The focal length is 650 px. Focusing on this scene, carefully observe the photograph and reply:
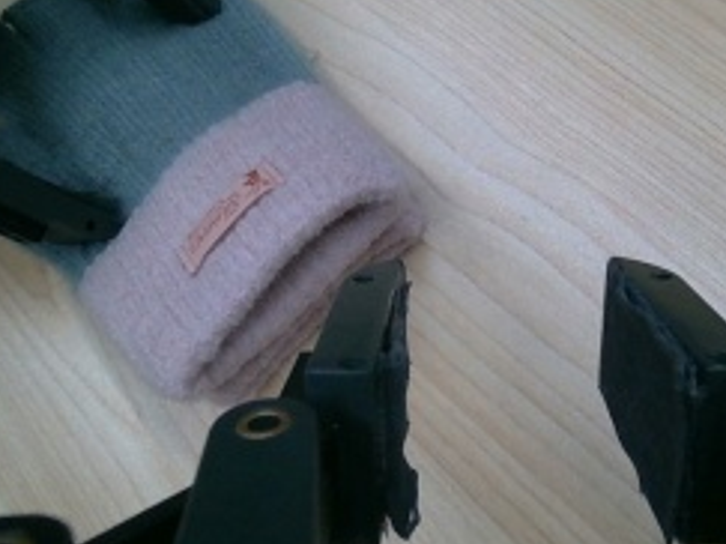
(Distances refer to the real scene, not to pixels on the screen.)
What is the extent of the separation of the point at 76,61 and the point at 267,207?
0.339ft

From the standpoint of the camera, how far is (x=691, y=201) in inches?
7.08

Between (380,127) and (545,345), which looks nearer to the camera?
(545,345)

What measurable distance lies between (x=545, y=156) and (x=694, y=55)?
0.06 meters

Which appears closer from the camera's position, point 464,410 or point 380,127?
point 464,410

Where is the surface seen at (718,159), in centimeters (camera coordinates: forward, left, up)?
(18.3, -10.7, 3.4)

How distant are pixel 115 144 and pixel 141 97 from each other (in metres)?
0.02

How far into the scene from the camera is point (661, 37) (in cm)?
20.1

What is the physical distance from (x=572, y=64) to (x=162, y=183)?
13.0 cm

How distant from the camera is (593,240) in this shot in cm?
18.1

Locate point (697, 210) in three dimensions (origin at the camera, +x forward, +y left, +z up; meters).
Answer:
(0.179, -0.098, 0.018)

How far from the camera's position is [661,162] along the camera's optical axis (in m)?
0.19

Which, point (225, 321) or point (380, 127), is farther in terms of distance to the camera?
point (380, 127)

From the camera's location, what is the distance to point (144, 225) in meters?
0.17

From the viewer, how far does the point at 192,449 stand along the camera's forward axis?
179 mm

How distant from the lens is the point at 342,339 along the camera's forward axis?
0.08 meters

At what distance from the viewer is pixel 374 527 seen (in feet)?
0.26

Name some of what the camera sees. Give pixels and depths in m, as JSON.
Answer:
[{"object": "single small tag", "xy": [231, 216], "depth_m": 0.158}]
